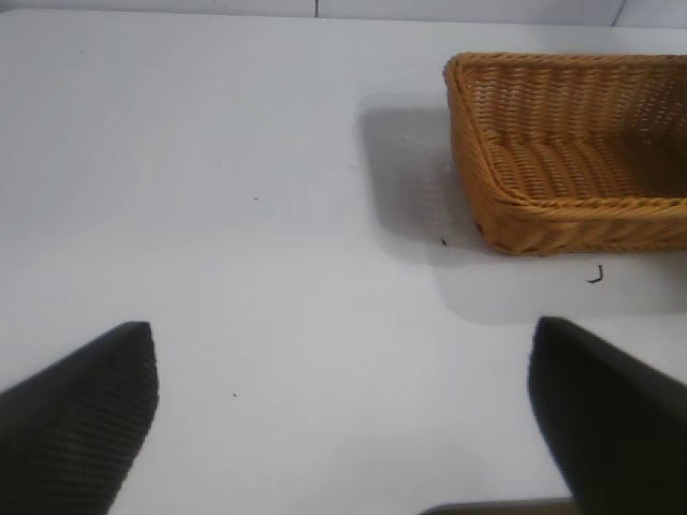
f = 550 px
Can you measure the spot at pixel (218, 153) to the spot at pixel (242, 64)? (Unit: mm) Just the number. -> 150
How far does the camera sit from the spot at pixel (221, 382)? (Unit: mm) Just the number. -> 378
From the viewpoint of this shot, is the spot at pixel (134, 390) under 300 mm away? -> Yes.
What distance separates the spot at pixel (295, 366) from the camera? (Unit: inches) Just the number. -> 15.3
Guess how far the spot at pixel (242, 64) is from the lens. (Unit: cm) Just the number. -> 62.0
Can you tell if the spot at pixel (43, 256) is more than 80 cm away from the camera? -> No.
